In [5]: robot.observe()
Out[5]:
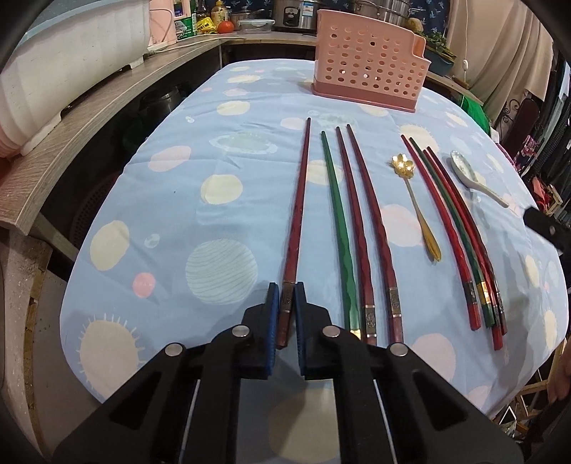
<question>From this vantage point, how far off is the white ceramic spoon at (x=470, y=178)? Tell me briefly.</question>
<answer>0.202 metres, roughly.</answer>
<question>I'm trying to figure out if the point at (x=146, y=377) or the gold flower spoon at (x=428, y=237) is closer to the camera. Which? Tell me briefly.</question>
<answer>The point at (x=146, y=377), it seems.</answer>
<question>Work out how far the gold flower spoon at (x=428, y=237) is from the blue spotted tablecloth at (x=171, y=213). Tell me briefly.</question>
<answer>About 0.207 metres, straight-line.</answer>
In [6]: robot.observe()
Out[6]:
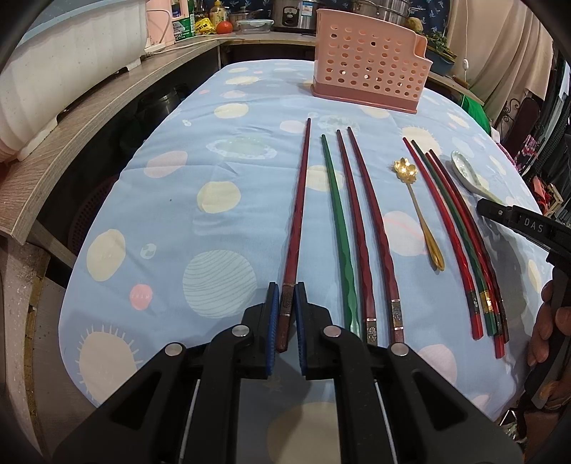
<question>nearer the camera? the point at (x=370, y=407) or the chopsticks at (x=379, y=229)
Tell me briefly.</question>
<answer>The point at (x=370, y=407) is the nearer one.</answer>
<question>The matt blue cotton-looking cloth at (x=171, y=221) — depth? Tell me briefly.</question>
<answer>0.152 metres from the camera.</answer>
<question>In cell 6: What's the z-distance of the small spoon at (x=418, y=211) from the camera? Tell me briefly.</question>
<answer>It's about 0.168 metres away.</answer>
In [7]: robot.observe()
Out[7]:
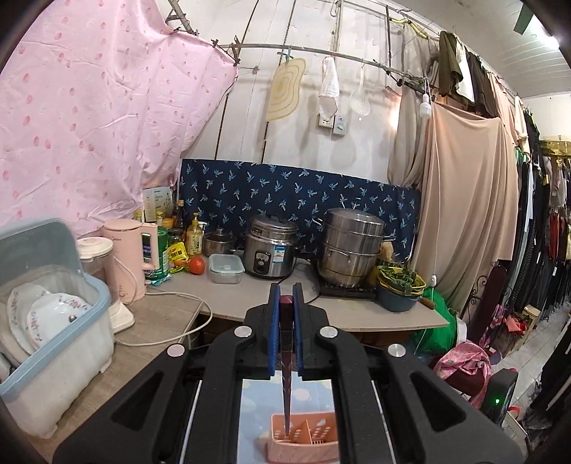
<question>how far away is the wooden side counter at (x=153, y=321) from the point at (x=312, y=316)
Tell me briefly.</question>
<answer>They're about 0.610 metres apart.</answer>
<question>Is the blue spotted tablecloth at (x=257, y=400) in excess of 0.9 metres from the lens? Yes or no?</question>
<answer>No</answer>
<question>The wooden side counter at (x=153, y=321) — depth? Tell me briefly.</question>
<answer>The wooden side counter at (x=153, y=321) sits about 0.505 metres away.</answer>
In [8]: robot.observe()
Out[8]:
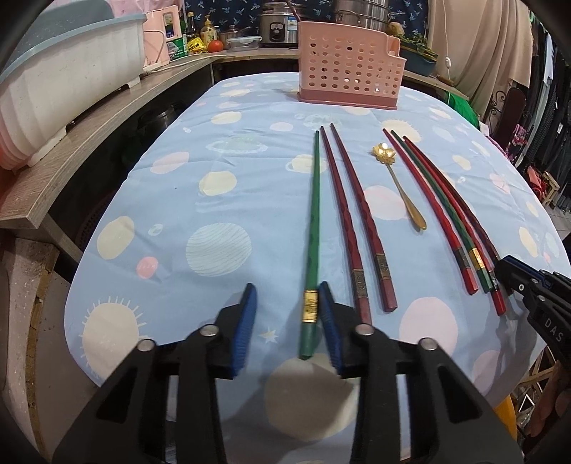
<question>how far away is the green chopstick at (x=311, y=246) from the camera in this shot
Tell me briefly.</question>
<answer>0.148 metres, roughly.</answer>
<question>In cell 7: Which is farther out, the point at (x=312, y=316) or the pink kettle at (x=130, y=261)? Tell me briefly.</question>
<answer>The pink kettle at (x=130, y=261) is the farther one.</answer>
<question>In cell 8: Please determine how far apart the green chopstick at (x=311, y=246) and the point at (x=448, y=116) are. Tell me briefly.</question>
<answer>Somewhere around 0.498 metres.</answer>
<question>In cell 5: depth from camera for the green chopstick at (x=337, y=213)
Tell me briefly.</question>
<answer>Close to 0.162 metres.</answer>
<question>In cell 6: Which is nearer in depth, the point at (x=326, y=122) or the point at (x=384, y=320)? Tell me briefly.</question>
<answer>The point at (x=384, y=320), I think.</answer>
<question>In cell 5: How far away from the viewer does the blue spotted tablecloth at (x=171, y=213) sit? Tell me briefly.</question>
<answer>The depth is 0.157 metres.</answer>
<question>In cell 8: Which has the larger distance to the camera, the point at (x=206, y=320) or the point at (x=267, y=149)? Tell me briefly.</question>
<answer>Looks like the point at (x=267, y=149).</answer>
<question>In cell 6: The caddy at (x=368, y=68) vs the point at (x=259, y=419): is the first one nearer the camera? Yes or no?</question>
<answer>No</answer>
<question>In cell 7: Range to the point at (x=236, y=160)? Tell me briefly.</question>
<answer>It's roughly 1.238 metres from the lens.</answer>
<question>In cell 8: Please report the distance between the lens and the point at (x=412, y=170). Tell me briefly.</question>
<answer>I'd say 0.204 metres.</answer>
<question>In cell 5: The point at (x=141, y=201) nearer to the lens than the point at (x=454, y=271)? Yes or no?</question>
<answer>No</answer>
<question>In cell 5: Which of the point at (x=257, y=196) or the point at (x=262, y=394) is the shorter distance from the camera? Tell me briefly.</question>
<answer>That's the point at (x=262, y=394).</answer>
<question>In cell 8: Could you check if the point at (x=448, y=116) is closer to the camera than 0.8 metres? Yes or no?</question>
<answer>Yes</answer>
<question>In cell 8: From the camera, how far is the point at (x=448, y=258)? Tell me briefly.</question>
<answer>It's roughly 0.138 metres from the lens.</answer>
